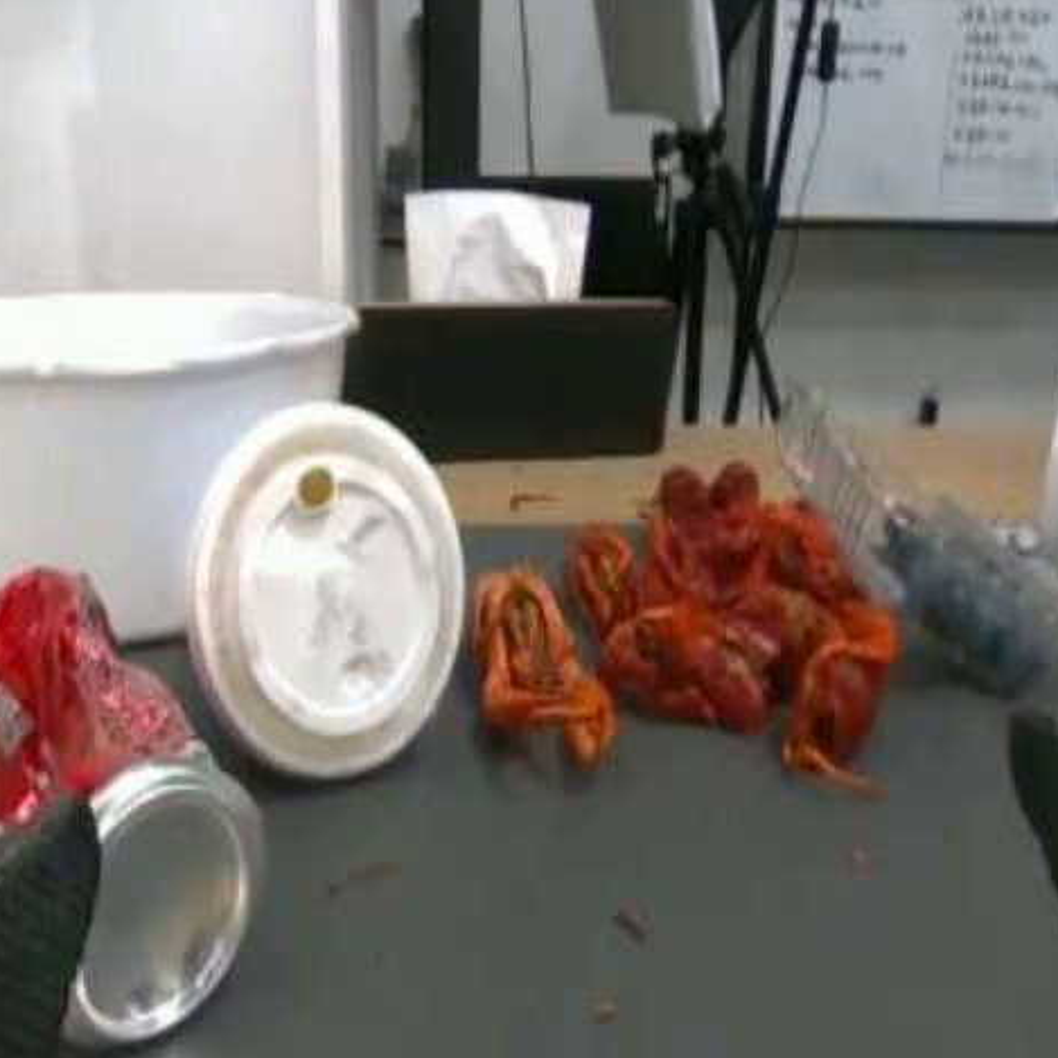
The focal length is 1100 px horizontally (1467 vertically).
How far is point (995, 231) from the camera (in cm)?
258.1
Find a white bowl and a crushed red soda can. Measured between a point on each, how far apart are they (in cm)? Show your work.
White bowl: at (53, 429), depth ≈ 40.9 cm
Crushed red soda can: at (62, 718), depth ≈ 28.6 cm
Offset across the image ≈ 9.2 cm
Depth offset = 40.9 − 28.6 = 12.3 cm
Distance = √(offset across the image² + depth offset²) = √(9.2² + 12.3²) = 15.4 cm
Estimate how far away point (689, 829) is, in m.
0.336
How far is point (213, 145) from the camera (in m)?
0.737
